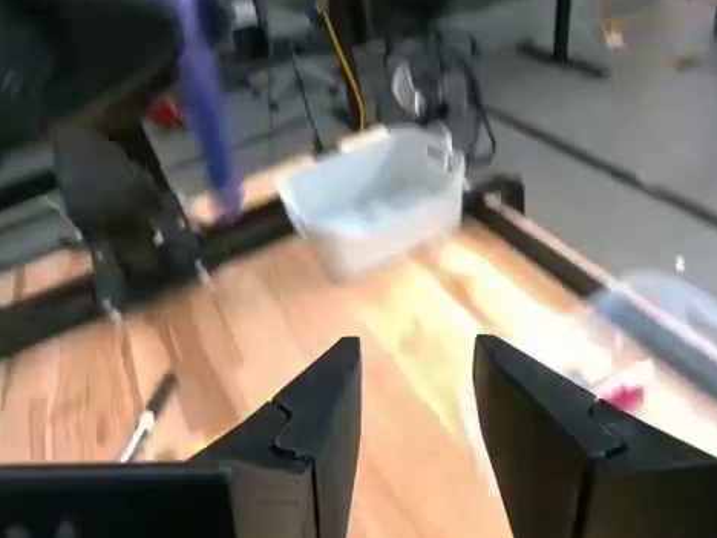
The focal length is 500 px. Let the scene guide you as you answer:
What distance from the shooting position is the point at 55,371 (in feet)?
1.733

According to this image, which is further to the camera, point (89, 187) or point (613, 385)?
point (89, 187)

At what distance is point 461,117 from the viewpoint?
2127mm

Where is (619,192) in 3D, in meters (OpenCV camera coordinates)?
(1.087, -0.319, 2.014)

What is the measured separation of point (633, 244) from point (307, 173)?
1573 millimetres

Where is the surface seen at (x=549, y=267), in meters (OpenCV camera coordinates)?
(0.197, -0.002, 0.502)

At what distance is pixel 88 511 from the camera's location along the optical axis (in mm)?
36

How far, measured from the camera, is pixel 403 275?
1.788 feet

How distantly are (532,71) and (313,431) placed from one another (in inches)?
136.83

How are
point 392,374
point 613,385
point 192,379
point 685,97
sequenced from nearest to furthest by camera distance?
point 613,385 → point 392,374 → point 192,379 → point 685,97

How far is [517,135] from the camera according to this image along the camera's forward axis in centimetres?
251.1

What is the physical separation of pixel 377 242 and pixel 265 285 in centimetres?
14.1

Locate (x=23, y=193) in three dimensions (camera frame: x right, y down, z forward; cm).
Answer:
(-54.0, -12.1, 81.7)

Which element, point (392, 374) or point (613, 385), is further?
point (392, 374)

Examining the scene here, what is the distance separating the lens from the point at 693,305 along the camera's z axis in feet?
1.157

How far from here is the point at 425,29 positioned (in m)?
3.306

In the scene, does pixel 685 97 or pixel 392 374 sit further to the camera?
pixel 685 97

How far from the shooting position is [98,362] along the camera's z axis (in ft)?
1.734

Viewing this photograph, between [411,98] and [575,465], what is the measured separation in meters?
2.014

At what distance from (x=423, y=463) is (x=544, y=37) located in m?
3.810

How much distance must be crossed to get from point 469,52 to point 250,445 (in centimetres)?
388.6

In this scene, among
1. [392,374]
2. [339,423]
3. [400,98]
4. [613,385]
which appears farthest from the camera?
[400,98]

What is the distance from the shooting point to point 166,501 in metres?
0.036
